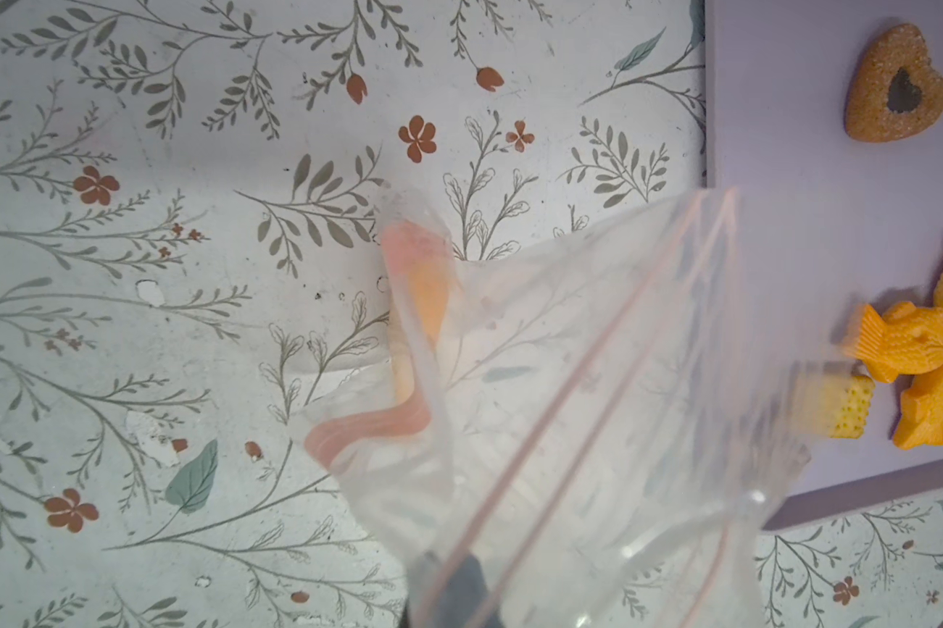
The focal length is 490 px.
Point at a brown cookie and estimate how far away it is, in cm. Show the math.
Location: (896, 99)
Edges: (845, 111), (932, 66)
Size in pixels = √((932 - 845)² + (111 - 66)²) = 98 px
Real size ≈ 4.4 cm
Distance = focal length · real size / size in pixels = 490 · 4.4 / 98 = 22.0 cm
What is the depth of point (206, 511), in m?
0.213
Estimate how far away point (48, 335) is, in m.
0.192
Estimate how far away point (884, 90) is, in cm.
22.7
